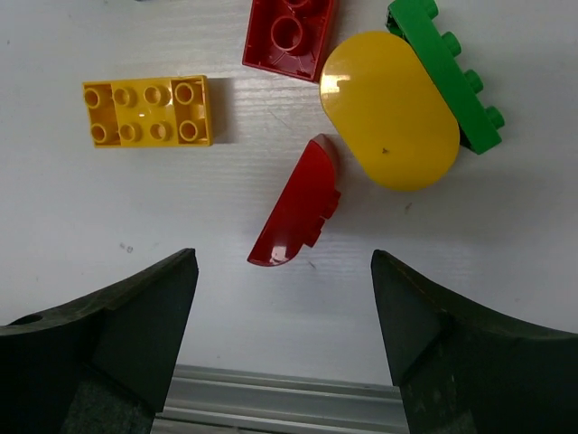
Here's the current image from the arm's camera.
Question: How wide is the flat yellow brick at 149,110 where the fingers would close on it? Use a full sentence.
Answer: A gripper closing on the flat yellow brick at 149,110 needs an opening of about 31 mm.

Question: Find the distance between the flat yellow brick at 149,110 and the camera. Use a full sentence.
Answer: Looking through the camera, the flat yellow brick at 149,110 is about 165 mm away.

Question: Estimate how far the curved red brick at 298,203 lies from the green brick at 447,72 in the physical scene. Use a full sentence.
Answer: As the crow flies, the green brick at 447,72 to the curved red brick at 298,203 is 74 mm.

